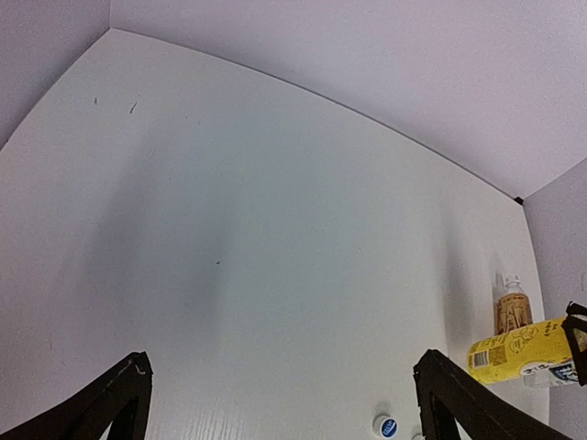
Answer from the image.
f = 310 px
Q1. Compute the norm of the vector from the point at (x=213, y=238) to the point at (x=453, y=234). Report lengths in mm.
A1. They're about 436 mm apart.

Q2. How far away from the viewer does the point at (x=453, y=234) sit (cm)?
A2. About 53.0 cm.

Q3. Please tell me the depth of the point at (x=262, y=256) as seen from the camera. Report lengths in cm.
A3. Roughly 37.5 cm.

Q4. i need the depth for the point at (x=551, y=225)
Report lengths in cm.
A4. About 63.9 cm from the camera.

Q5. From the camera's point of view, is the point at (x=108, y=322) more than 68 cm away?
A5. No.

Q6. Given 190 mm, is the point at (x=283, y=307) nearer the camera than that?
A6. No.

